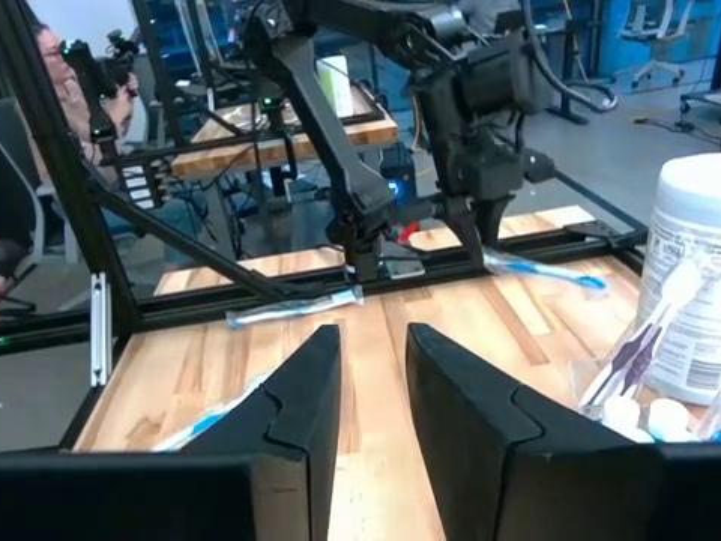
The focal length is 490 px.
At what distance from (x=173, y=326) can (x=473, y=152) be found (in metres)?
0.493

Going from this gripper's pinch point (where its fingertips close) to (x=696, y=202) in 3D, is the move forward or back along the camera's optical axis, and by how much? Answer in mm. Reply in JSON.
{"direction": "forward", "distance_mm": 293}

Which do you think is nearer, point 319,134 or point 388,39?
point 388,39

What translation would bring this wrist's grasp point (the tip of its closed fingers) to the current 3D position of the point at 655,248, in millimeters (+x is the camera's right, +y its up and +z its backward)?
(258, 37, -337)

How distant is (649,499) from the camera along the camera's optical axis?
41 millimetres

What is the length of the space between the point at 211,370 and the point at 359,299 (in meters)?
0.225

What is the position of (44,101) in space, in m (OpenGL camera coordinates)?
(-0.368, 0.197, -0.545)

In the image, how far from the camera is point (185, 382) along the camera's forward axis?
59.8cm

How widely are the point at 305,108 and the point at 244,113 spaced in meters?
1.533

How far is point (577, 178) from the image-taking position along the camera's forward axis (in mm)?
3236

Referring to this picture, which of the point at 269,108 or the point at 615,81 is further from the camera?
the point at 615,81

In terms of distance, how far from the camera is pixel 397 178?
2370 millimetres

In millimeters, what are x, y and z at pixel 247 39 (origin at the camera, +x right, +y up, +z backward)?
(-150, 305, -635)

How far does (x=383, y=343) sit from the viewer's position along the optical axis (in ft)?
2.035

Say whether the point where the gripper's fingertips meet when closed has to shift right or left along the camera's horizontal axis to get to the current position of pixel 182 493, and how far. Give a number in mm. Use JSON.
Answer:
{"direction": "left", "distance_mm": 18}

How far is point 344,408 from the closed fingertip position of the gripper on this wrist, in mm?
441

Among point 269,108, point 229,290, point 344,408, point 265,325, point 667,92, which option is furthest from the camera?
point 667,92

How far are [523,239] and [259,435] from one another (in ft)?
2.521

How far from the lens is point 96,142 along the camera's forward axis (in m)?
1.628

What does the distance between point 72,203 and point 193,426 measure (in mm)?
323

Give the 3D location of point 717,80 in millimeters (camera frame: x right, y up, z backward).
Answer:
(2935, 1565, -4129)

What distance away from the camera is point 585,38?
16.273 ft

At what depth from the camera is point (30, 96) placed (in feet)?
1.763

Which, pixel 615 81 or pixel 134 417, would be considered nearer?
pixel 134 417

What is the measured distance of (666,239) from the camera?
0.433m

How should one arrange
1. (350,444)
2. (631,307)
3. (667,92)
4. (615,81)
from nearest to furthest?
(350,444) → (631,307) → (667,92) → (615,81)

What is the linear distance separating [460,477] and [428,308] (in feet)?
1.968
